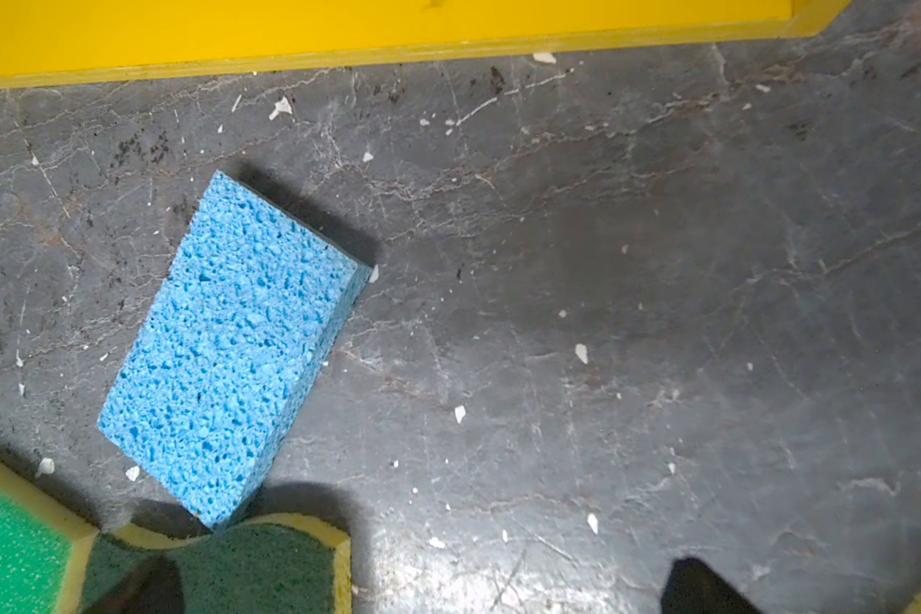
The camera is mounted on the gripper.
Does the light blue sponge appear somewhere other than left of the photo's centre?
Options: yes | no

no

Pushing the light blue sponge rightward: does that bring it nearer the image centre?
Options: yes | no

yes

